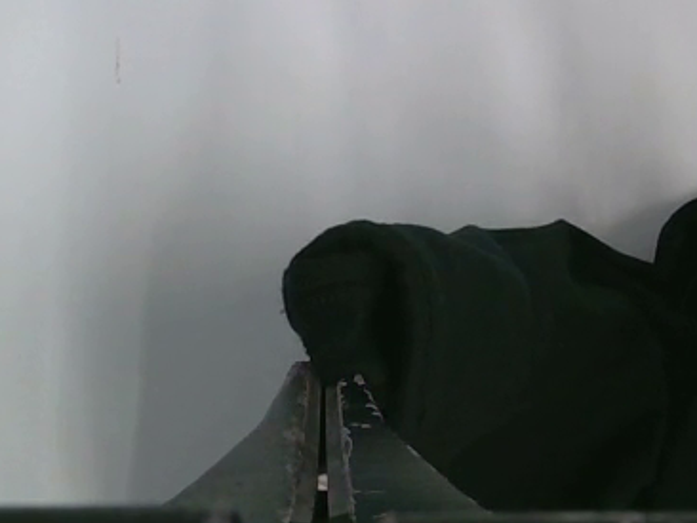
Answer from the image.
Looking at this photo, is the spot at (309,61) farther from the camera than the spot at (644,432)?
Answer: yep
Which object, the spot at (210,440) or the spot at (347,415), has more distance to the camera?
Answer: spot at (210,440)
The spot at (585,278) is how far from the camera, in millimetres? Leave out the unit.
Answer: 369
